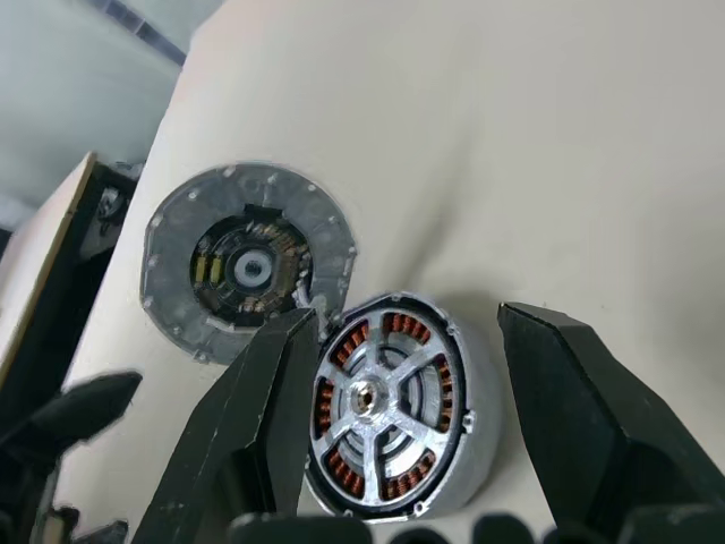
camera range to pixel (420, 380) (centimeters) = 16.9
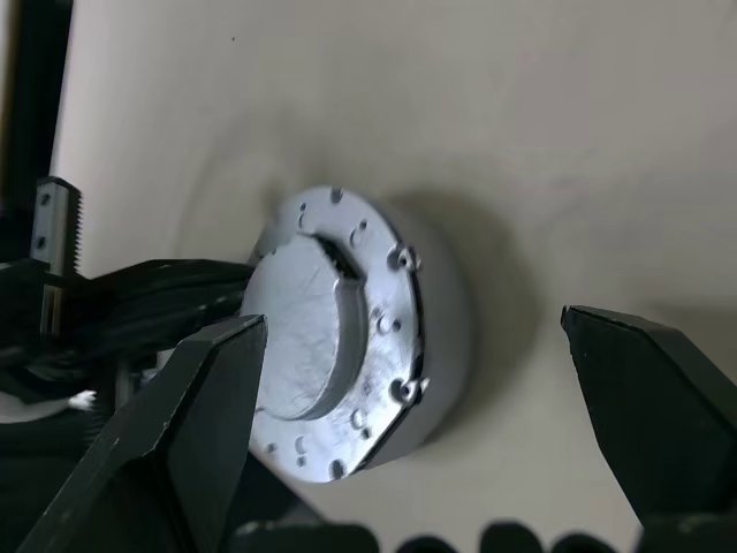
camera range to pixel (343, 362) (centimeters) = 12.9
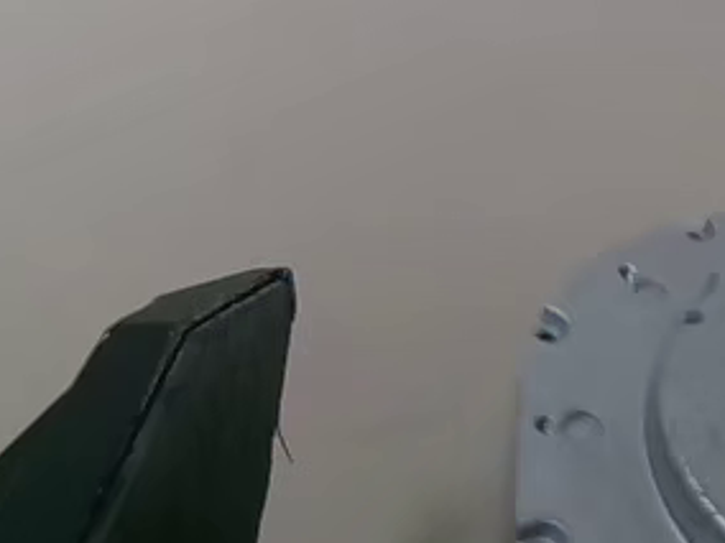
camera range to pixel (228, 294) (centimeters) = 9.1
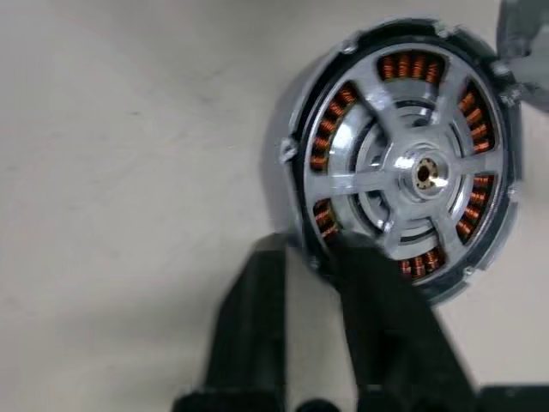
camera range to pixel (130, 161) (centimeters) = 10.1
